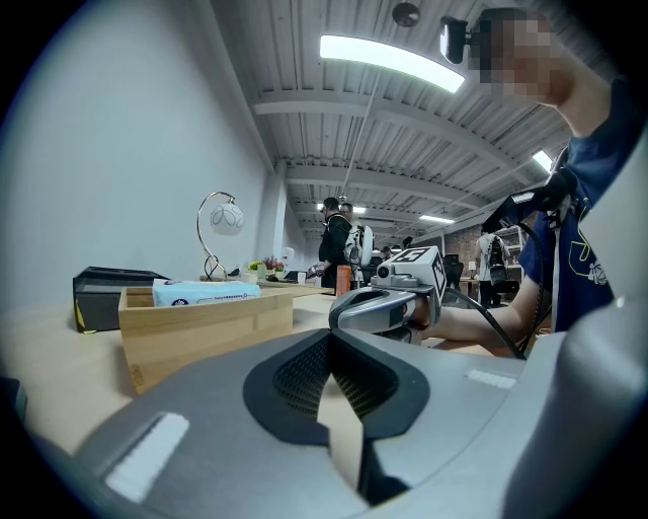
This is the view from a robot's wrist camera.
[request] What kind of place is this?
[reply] It is a large indoor workspace with white walls, a beamed metal ceiling and bright overhead lights.
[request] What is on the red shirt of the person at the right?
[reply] The shirt of the person at the right is dark blue, not red, and it has a light printed design.
[request] So how far is the tissue pack at <206, 291> from the spot at <438, 132> in feet? Round it. Return JSON.
[reply] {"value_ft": 9}
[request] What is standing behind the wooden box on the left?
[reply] It is a lamp with a curved metal stem and a round white shade.
[request] Would you say the spot at <438, 132> or the spot at <273, 163> is farther from the camera? Return JSON.
[reply] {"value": "spot at <273, 163>"}
[request] Depth-wise, the spot at <426, 142> or the tissue pack at <206, 291>: which comes first? Return JSON.
[reply] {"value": "tissue pack at <206, 291>"}
